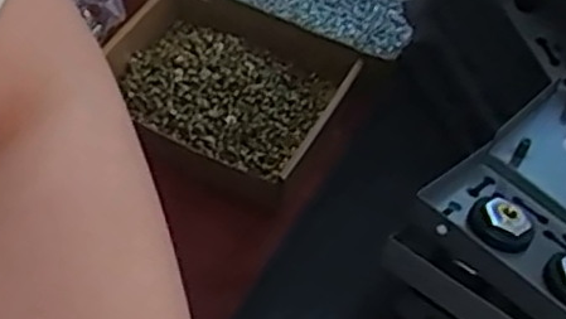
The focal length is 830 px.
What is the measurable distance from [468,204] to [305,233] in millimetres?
184

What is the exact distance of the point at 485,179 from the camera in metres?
0.410

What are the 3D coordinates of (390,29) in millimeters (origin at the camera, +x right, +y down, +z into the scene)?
(87, -106, 678)

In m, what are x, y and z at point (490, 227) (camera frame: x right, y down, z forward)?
(0.094, 0.031, 0.371)

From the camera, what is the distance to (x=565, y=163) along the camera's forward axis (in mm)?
419

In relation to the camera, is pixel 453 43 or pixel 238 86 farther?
pixel 238 86

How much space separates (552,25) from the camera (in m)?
0.478

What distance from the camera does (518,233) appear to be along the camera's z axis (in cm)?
37.3

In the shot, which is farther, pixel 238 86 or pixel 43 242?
pixel 238 86

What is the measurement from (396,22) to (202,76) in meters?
0.173

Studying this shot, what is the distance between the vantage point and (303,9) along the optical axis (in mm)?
692

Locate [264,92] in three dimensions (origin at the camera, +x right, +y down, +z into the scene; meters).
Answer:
(-0.014, -0.049, 0.620)

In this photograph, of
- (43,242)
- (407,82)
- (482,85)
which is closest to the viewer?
(43,242)

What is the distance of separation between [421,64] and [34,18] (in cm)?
37.7

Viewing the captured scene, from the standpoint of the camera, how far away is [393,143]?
1.974 ft

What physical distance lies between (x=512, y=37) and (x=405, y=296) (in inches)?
7.37

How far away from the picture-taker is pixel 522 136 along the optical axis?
0.420 meters

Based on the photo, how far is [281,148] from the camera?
23.87 inches

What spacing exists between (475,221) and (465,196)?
0.019 meters

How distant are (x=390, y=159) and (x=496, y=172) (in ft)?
0.619

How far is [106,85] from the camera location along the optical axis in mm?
284

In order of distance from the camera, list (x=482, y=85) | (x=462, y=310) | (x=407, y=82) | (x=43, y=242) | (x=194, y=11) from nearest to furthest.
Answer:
(x=43, y=242)
(x=462, y=310)
(x=482, y=85)
(x=407, y=82)
(x=194, y=11)

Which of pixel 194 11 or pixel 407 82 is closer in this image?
pixel 407 82
